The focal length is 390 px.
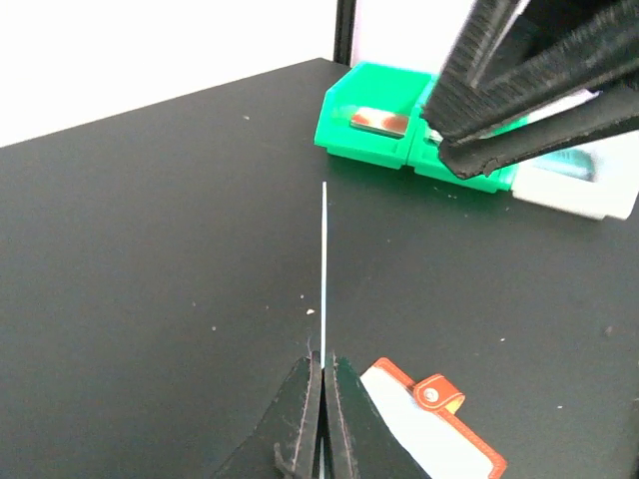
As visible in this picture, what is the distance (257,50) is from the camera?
73.5 centimetres

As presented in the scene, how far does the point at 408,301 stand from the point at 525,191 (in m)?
0.220

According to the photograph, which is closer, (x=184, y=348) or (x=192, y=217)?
(x=184, y=348)

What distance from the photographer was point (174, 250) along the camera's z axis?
377mm

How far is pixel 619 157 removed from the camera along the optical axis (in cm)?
44.4

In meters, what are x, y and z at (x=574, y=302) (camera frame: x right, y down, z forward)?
(0.230, 0.054, 0.351)

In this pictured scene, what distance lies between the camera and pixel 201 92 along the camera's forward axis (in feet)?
2.186

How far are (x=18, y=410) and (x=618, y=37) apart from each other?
35.6 cm

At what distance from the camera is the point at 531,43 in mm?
140

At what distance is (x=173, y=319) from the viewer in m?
0.318

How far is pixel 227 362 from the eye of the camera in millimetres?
292

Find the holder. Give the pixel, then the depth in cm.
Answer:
[439, 430], 25.3 cm

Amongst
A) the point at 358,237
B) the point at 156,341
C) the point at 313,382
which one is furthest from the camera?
the point at 358,237

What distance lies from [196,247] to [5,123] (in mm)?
361

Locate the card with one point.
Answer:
(323, 269)

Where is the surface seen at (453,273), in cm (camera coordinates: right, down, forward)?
(12.7, 2.9, 37.2)

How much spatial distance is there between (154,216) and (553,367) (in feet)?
1.298

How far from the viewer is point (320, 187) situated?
0.470 meters

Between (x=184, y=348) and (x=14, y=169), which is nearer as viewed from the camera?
(x=184, y=348)
